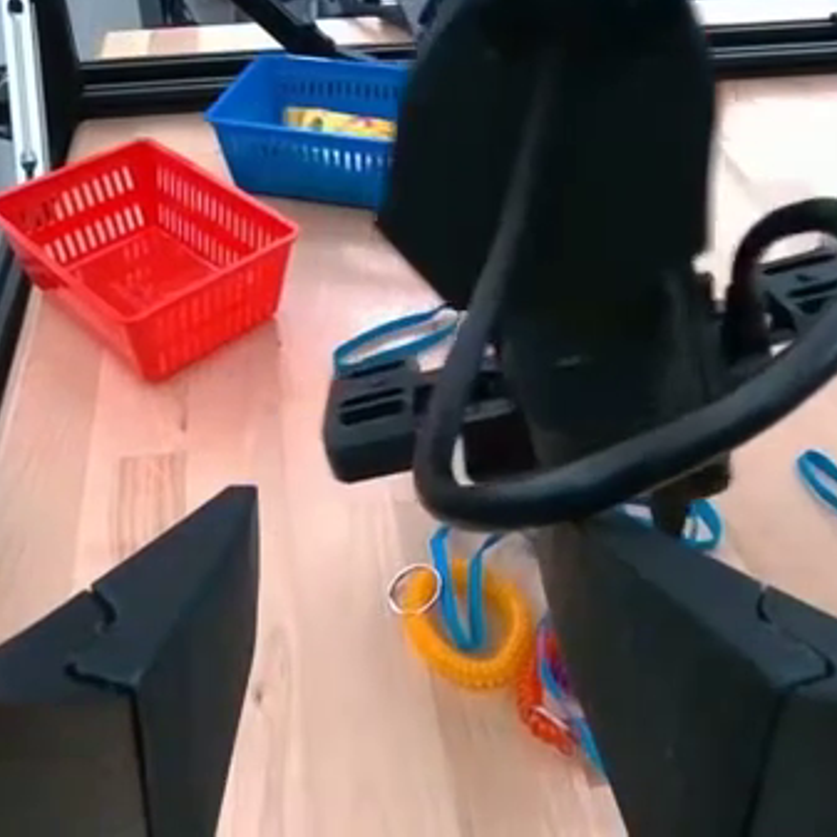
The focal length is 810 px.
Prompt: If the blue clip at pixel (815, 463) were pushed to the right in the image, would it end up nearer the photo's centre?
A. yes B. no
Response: B

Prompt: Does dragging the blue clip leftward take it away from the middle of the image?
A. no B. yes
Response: A

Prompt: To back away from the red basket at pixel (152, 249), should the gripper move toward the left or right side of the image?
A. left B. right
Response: B

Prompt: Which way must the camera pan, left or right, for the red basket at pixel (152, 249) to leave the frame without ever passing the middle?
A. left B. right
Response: B

